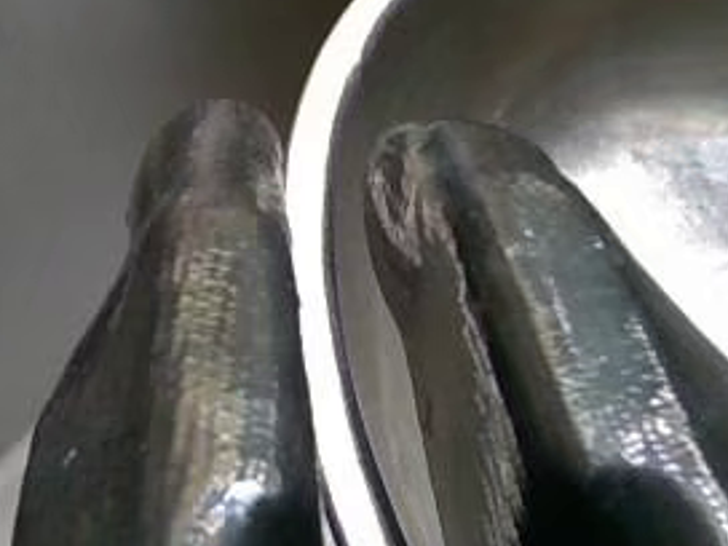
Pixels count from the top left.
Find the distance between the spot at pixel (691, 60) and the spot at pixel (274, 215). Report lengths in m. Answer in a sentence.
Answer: The segment joining the spot at pixel (691, 60) and the spot at pixel (274, 215) has a length of 0.109 m.
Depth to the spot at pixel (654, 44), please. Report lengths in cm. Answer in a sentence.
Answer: The estimated depth of the spot at pixel (654, 44) from the camera is 16.6 cm.
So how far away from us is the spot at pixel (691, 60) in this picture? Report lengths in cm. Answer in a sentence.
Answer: The estimated depth of the spot at pixel (691, 60) from the camera is 16.9 cm.
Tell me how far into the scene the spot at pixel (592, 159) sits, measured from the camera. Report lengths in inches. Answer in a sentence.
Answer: From the viewpoint of this photo, the spot at pixel (592, 159) is 6.6 in away.
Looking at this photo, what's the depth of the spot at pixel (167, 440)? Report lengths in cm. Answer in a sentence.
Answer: The spot at pixel (167, 440) appears at a camera distance of 6.0 cm.
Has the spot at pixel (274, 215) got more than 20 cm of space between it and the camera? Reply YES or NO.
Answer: NO
